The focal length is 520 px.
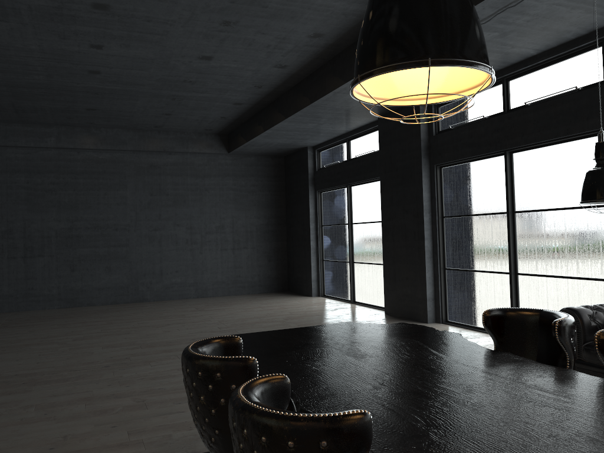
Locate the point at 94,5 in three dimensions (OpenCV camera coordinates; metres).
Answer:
(-2.45, -2.54, 6.17)

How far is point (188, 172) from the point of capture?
1373 centimetres

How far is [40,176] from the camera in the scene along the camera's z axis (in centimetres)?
1235

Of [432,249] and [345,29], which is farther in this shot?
[432,249]

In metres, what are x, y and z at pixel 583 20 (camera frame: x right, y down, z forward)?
(3.10, -2.21, 5.76)

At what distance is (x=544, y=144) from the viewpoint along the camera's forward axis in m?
6.88

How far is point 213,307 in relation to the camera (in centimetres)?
1185

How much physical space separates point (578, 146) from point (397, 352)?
497cm

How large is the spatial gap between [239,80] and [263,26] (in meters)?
2.41

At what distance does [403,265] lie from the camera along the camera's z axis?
31.0 feet

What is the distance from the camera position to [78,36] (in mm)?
7095

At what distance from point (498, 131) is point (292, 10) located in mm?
3389

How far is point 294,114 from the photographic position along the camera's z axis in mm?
9782

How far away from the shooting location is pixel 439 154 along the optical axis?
8746mm

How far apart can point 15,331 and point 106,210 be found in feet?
13.8

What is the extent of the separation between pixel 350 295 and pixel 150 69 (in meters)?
6.46

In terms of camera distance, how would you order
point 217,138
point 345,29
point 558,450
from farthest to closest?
point 217,138 > point 345,29 > point 558,450

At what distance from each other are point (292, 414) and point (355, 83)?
1421mm

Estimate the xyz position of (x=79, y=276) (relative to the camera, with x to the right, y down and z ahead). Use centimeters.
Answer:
(-536, 134, 1260)

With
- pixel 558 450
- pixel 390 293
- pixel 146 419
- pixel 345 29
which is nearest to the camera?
pixel 558 450

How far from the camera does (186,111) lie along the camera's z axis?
37.3ft

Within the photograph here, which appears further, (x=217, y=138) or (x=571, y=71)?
(x=217, y=138)

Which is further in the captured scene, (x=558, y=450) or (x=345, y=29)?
(x=345, y=29)
